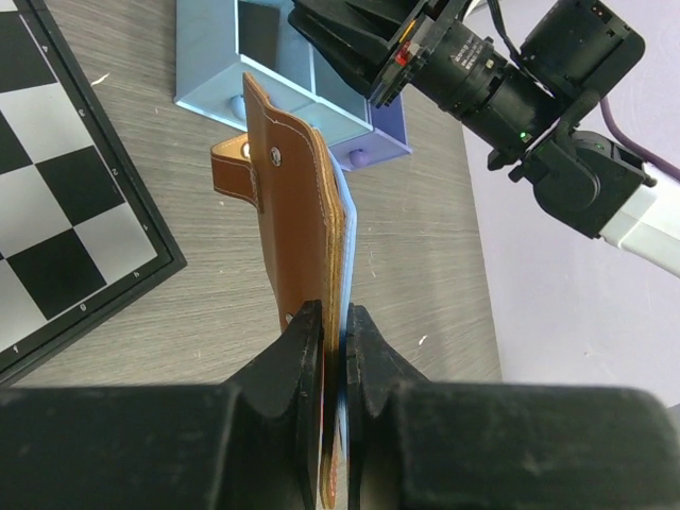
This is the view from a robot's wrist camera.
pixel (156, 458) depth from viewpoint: 3 cm
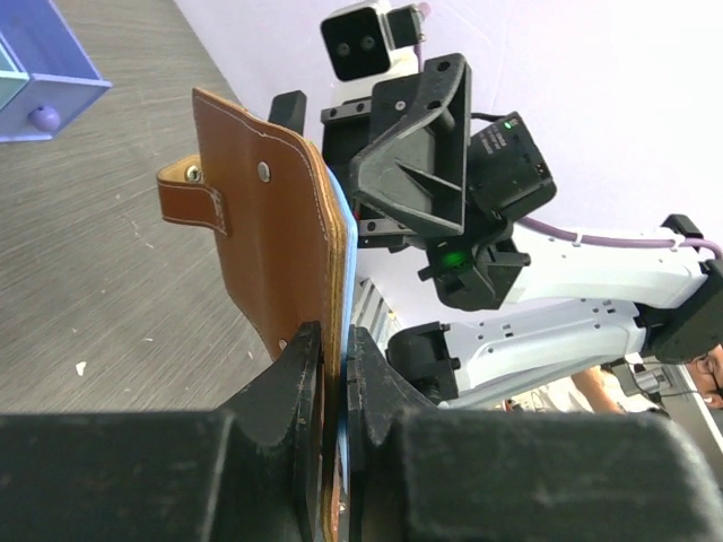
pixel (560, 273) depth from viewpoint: 42 cm
